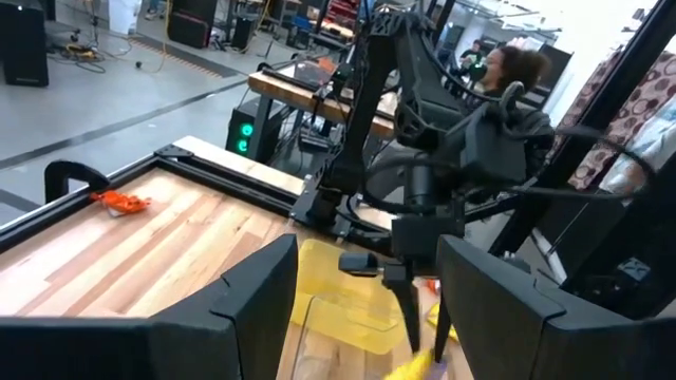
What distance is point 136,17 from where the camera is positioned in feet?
15.310

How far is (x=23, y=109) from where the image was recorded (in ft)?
7.789

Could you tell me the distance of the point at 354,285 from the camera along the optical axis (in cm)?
58.9

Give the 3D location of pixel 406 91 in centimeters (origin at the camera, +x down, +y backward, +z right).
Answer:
(-12.7, -42.7, 8.2)

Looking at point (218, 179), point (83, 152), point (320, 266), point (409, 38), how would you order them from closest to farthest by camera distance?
point (409, 38), point (320, 266), point (218, 179), point (83, 152)

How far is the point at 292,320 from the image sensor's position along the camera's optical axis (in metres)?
0.501

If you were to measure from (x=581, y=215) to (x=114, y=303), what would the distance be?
3.360m

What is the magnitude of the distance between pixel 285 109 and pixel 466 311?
2.422 m

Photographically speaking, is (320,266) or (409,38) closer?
(409,38)

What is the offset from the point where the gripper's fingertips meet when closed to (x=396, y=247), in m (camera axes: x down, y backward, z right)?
(0.033, -0.220, 0.044)

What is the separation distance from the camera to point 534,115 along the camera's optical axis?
32.2 centimetres

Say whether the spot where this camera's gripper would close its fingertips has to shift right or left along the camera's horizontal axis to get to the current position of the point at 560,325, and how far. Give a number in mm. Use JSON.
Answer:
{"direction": "right", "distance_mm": 27}

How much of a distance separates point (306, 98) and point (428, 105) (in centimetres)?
139.2

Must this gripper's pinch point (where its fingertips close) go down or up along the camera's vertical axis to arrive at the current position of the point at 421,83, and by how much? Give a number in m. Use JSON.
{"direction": "up", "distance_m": 0.152}

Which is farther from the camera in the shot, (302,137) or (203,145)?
(302,137)

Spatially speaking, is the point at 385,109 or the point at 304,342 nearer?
the point at 304,342

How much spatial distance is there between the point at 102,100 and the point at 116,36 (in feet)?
7.645

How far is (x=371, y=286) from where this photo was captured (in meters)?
0.594

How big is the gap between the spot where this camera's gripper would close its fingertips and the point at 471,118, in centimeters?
24.7

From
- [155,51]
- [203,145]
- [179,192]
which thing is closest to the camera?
[179,192]

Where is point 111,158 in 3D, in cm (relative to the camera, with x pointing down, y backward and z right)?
(-22.3, -221.9, -149.6)

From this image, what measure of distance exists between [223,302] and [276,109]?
83.73 inches

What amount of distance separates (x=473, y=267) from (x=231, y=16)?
6.217 m

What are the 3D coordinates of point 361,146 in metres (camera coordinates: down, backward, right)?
(-0.087, -0.639, 0.040)

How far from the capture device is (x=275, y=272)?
0.079m

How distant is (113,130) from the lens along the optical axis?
8.282 feet

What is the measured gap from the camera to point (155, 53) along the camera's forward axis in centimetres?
448.8
